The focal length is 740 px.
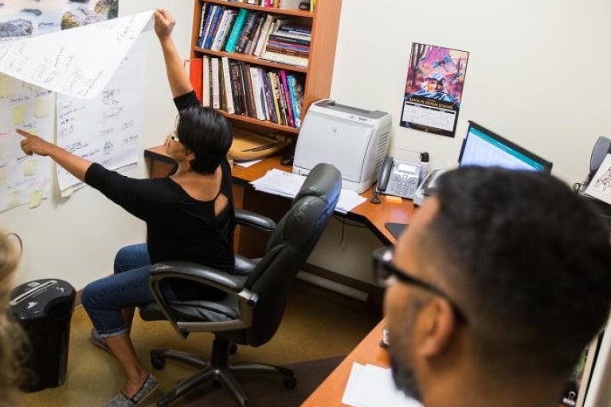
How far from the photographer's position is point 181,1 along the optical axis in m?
3.61

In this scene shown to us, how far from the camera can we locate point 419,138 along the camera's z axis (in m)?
3.66

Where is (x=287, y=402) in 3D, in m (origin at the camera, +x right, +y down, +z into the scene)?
(-0.07, 0.82, 3.05)

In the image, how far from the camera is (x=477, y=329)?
0.88 metres

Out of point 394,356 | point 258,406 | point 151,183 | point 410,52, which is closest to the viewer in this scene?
point 394,356

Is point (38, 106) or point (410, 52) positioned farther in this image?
point (410, 52)

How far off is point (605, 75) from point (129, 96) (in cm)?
210

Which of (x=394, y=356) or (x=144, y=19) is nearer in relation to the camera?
(x=394, y=356)

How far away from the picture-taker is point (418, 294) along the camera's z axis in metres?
0.94

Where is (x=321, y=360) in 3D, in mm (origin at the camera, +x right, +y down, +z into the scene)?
(71, 720, 3410)

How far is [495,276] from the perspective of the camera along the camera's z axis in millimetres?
856

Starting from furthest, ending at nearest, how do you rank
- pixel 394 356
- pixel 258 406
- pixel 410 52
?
pixel 410 52 > pixel 258 406 > pixel 394 356

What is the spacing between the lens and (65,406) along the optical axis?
2797 millimetres

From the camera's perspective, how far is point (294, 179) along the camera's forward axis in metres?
3.46

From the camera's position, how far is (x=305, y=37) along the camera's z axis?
3.57 m

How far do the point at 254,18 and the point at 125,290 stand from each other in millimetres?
1609

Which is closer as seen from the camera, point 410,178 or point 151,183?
point 151,183

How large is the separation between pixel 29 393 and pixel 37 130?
104cm

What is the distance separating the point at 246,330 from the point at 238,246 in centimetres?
113

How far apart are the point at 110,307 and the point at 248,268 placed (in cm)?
55

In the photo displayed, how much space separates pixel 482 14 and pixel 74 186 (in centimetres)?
199

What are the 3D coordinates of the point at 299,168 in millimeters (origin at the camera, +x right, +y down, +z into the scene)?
(-33, -170, 3582)

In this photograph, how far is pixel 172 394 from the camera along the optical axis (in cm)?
283
